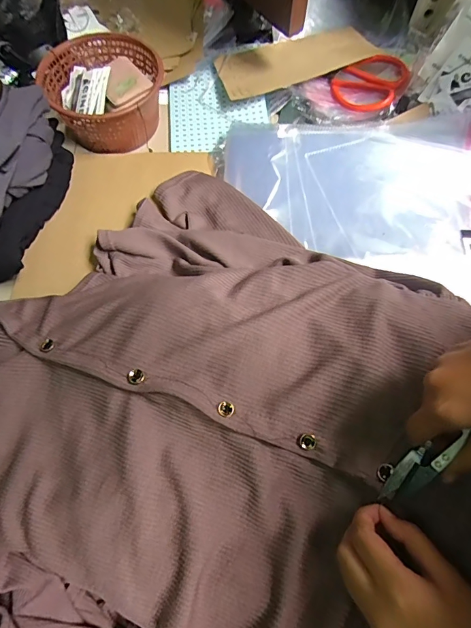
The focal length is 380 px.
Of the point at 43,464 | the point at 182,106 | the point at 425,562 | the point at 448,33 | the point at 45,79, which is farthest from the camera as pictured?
the point at 182,106

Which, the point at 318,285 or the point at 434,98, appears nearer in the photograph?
the point at 318,285

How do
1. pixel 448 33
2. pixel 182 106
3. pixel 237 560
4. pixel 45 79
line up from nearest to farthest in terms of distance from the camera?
pixel 237 560
pixel 448 33
pixel 45 79
pixel 182 106

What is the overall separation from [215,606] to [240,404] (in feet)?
0.465

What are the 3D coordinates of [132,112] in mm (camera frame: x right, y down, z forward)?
(-149, -291, 548)

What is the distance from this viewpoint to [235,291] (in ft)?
1.211

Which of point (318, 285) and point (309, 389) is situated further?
point (318, 285)

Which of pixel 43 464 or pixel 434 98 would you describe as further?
pixel 434 98

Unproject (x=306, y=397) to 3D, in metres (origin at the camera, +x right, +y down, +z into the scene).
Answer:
(0.059, 0.069, 0.312)

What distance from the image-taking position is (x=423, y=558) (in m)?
0.230

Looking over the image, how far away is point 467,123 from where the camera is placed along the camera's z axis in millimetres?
536

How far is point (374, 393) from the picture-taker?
30.0cm

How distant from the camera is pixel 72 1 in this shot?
2.394 ft

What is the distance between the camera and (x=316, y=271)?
36.7cm

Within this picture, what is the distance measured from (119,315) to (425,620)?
30.0cm

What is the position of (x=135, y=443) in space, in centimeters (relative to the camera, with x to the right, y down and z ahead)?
(-8.0, 10.4, 30.4)

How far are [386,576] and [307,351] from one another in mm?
164

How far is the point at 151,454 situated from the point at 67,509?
0.268 feet

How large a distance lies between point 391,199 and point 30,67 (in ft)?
2.074

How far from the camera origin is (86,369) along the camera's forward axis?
0.313m

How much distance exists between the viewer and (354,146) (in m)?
0.570

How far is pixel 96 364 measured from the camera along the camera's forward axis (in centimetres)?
31.9

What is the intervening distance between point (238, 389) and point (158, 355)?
0.245 feet
